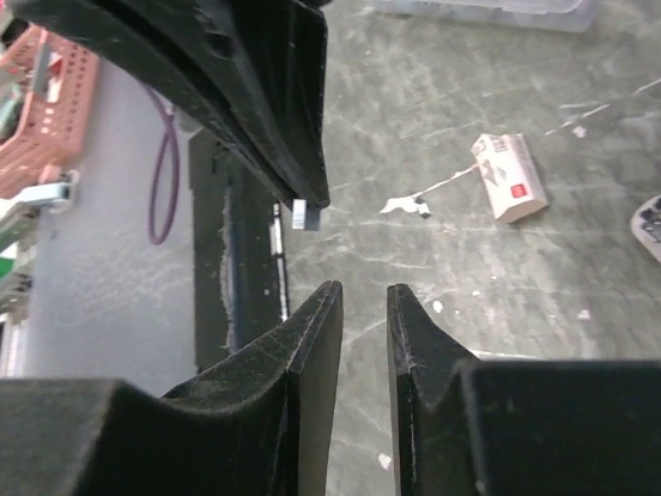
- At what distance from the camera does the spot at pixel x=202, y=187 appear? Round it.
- 55 centimeters
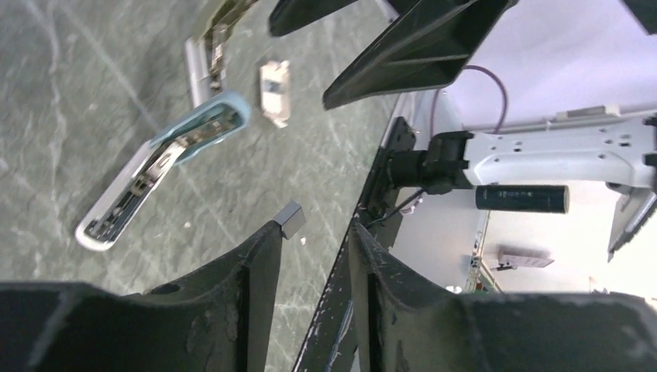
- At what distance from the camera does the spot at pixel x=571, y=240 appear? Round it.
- 169 centimeters
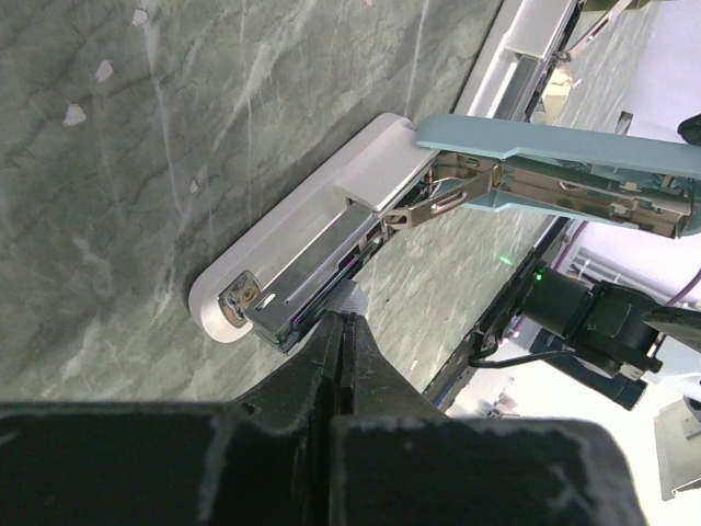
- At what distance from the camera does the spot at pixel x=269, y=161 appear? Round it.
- 15 centimeters
